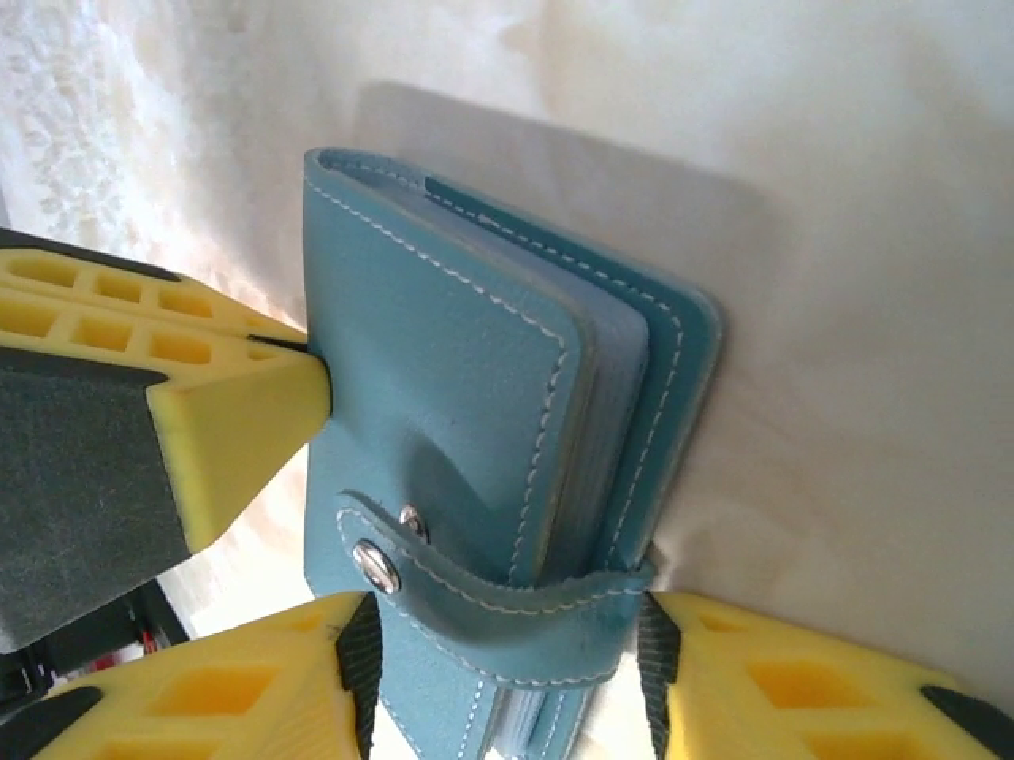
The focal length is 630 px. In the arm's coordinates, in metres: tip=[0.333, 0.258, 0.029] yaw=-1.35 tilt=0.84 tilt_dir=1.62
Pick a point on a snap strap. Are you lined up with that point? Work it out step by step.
Snap strap: at (550, 637)
Where the gripper would land if it went straight down: (511, 622)
Error right in the image: about 0.007 m
Error up in the image: about 0.001 m
Image right, in the arm's axes = (cos(yaw), sin(yaw)) = (cos(-1.35), sin(-1.35)) = (0.219, -0.976)
Image up, in the arm's axes = (-sin(yaw), cos(yaw)) = (0.976, 0.219)
Move = error right * image right + error up * image up = 0.007 * (0.219, -0.976) + 0.001 * (0.976, 0.219) = (0.003, -0.007) m
Target = tip + move = (0.333, 0.258) + (0.003, -0.007) = (0.336, 0.251) m
Distance to move = sqrt(0.003^2 + (-0.007)^2) = 0.008 m
Lined up (within 0.02 m)? 0.008 < 0.02, so yes
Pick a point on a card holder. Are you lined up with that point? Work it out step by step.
Card holder: at (518, 371)
Where the gripper would land if it went straight down: (511, 622)
Error right in the image: about 0.002 m
Error up in the image: about 0.040 m
Image right, in the arm's axes = (cos(yaw), sin(yaw)) = (cos(-1.35), sin(-1.35)) = (0.219, -0.976)
Image up, in the arm's axes = (-sin(yaw), cos(yaw)) = (0.976, 0.219)
Move = error right * image right + error up * image up = 0.002 * (0.219, -0.976) + 0.040 * (0.976, 0.219) = (0.039, 0.007) m
Target = tip + move = (0.333, 0.258) + (0.039, 0.007) = (0.372, 0.265) m
Distance to move = sqrt(0.039^2 + 0.007^2) = 0.040 m
Lined up (within 0.02 m)? 0.040 >= 0.02, so no
